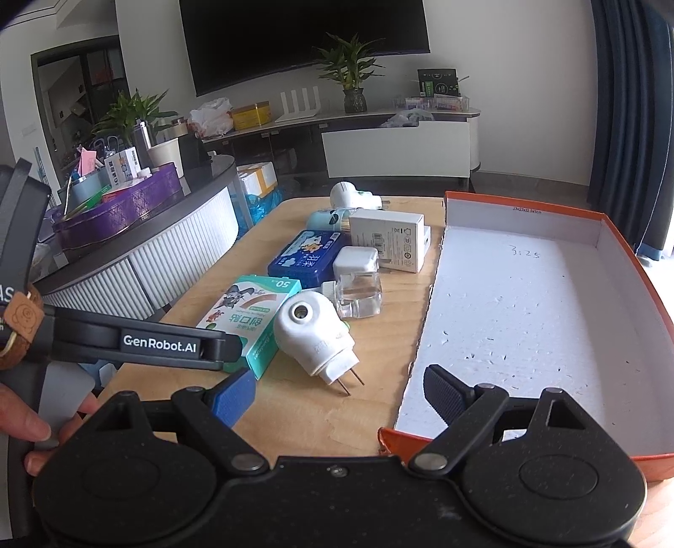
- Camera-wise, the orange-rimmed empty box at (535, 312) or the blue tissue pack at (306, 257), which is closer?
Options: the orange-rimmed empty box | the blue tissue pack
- the orange-rimmed empty box
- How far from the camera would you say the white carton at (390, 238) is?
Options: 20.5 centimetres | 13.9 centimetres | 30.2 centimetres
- 30.2 centimetres
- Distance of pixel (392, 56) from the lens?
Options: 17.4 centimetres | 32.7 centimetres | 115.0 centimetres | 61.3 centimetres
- 115.0 centimetres
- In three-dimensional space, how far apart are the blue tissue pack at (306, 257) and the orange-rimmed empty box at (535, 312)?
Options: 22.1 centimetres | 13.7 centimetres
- 22.1 centimetres
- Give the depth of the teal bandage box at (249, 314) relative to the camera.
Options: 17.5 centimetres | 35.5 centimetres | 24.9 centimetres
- 24.9 centimetres
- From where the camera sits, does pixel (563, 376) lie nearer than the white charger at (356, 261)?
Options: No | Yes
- Yes
